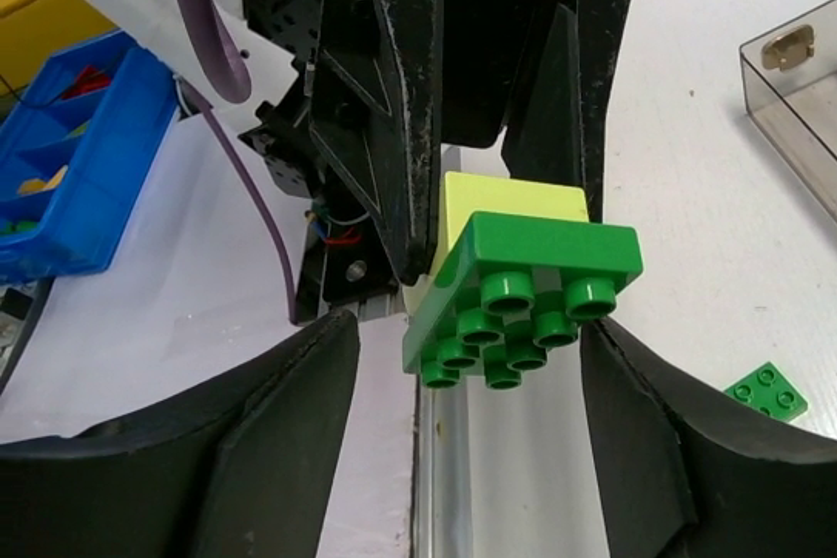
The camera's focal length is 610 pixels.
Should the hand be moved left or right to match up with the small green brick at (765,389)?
right
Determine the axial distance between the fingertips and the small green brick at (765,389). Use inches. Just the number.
3
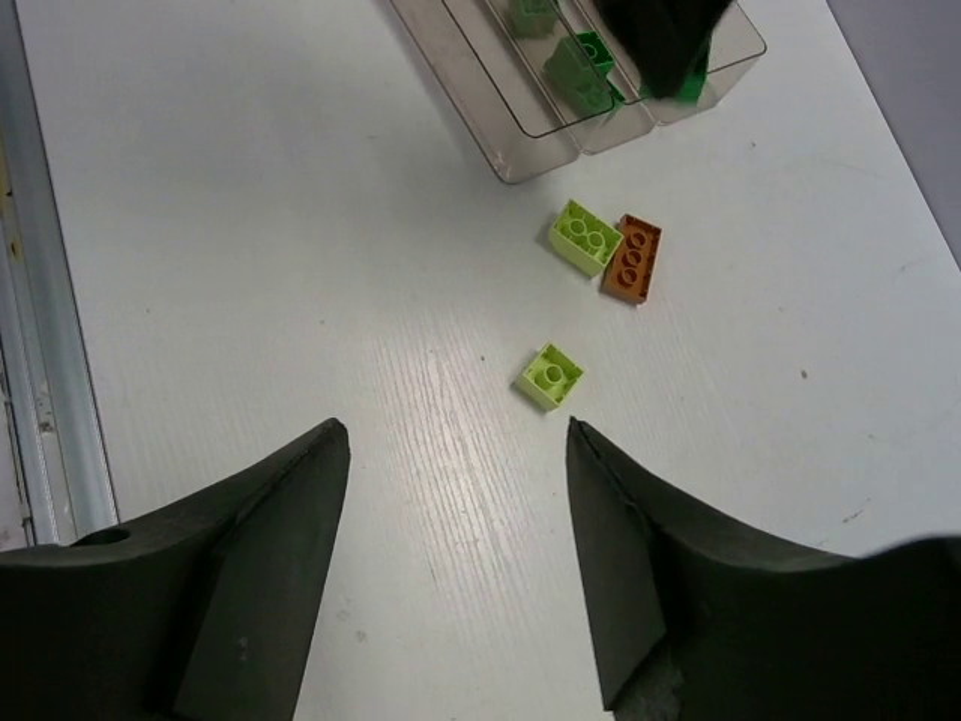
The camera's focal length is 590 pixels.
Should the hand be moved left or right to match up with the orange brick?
right
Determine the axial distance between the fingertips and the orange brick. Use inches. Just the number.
10
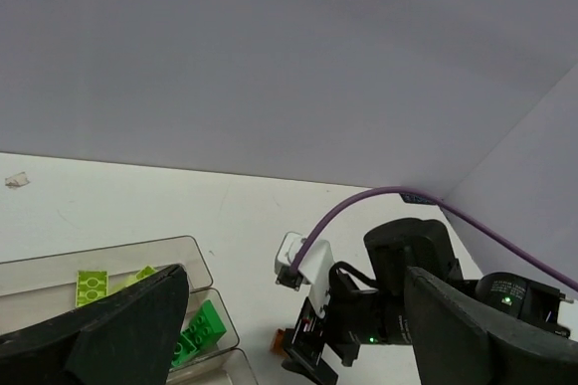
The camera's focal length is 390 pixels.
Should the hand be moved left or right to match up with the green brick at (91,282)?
left
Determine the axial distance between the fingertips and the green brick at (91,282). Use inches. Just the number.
6
